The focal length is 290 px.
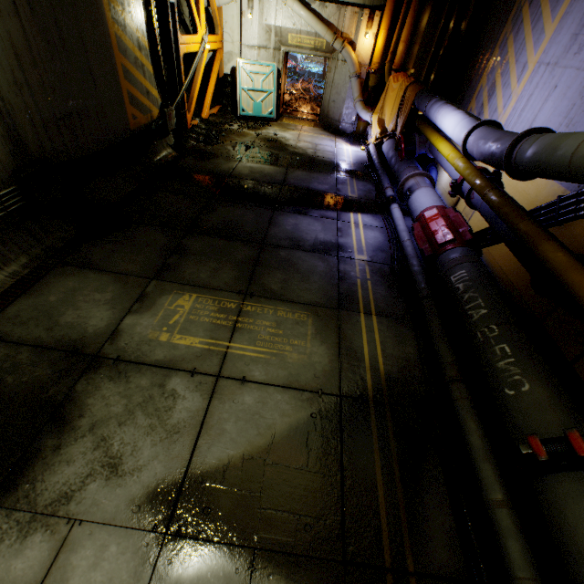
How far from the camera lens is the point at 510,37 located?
20.7 feet

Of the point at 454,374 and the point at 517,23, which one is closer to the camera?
the point at 454,374

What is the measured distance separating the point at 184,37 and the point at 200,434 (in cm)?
1101

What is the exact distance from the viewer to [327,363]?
12.7 ft

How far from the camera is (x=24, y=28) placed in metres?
4.16

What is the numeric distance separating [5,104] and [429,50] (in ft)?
44.8

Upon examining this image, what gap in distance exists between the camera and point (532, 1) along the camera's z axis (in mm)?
5797

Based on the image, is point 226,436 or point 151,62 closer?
point 226,436

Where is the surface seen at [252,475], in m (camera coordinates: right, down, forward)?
(-0.38, 1.77, 2.81)

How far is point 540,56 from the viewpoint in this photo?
5.32 m

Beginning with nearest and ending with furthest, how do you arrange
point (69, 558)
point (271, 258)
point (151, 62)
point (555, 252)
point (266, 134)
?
point (69, 558), point (555, 252), point (271, 258), point (151, 62), point (266, 134)

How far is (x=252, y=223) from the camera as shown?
249 inches

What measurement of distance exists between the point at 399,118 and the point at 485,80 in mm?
2874

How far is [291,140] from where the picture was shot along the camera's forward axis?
11.3 m

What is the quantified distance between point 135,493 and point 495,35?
1094 centimetres

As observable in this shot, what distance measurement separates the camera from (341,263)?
562 cm

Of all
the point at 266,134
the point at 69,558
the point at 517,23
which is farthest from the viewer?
the point at 266,134

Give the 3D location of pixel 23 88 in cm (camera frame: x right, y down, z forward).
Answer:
(-394, -299, 428)

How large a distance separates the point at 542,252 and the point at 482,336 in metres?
1.19

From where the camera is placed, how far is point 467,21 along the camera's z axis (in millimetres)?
8484

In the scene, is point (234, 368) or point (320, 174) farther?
point (320, 174)

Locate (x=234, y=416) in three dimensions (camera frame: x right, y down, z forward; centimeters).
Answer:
(-63, 137, 320)

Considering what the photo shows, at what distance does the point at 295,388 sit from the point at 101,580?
2231 millimetres
